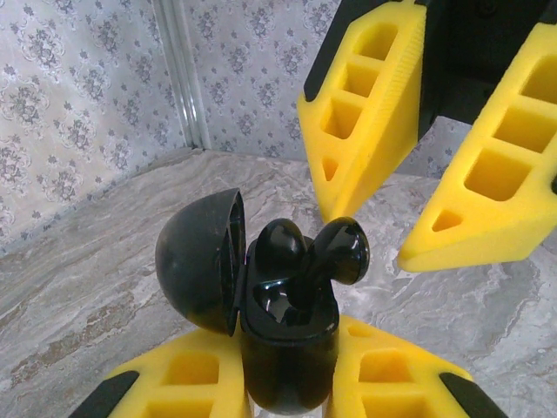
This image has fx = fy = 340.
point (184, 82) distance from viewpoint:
72 centimetres
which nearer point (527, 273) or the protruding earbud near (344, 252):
The protruding earbud near (344, 252)
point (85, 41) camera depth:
54 centimetres
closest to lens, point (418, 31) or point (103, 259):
Point (418, 31)
